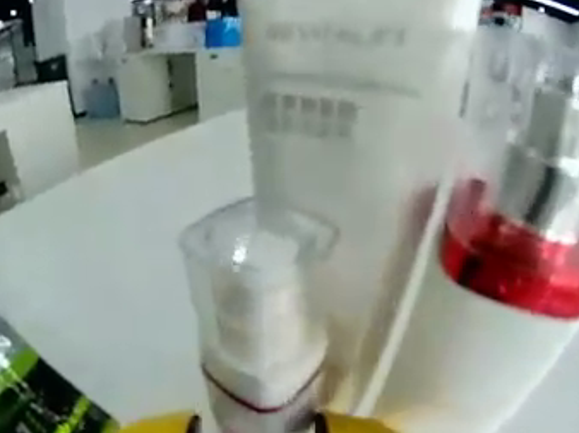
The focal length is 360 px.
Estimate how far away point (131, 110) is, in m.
3.385
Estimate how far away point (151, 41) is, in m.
3.034
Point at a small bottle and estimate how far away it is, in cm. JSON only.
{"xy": [288, 346], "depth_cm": 7.8}
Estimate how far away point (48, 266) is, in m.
0.265
